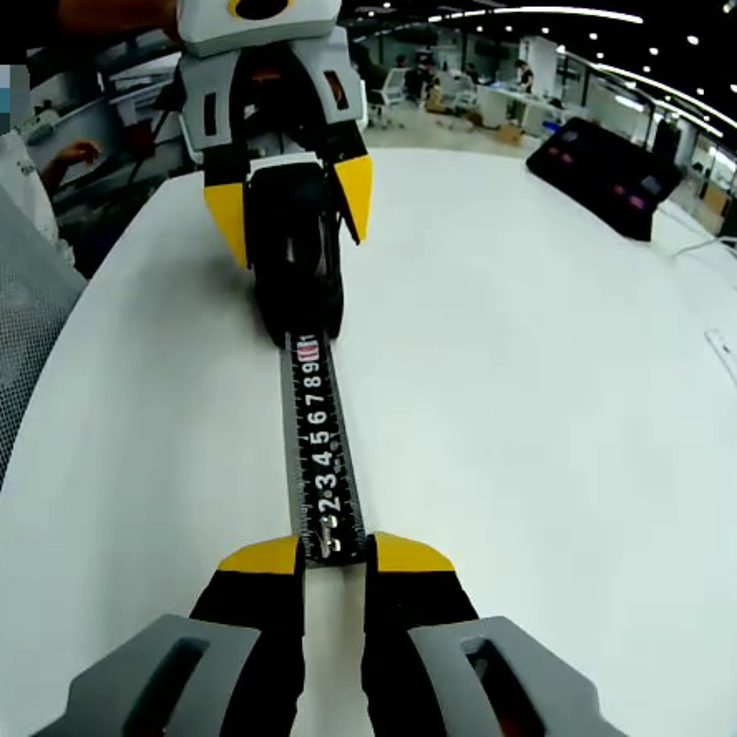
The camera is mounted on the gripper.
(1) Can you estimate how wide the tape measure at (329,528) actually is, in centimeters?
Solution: A gripper closing on the tape measure at (329,528) needs an opening of about 2.6 cm.
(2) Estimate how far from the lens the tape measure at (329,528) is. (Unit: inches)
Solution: Looking through the camera, the tape measure at (329,528) is about 4.6 in away.
